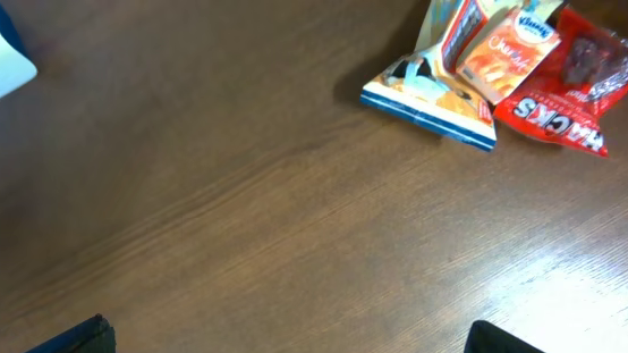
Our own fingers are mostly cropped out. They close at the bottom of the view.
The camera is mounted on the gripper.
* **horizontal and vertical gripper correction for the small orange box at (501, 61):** Right by 20 cm and up by 5 cm.
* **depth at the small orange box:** 35 cm.
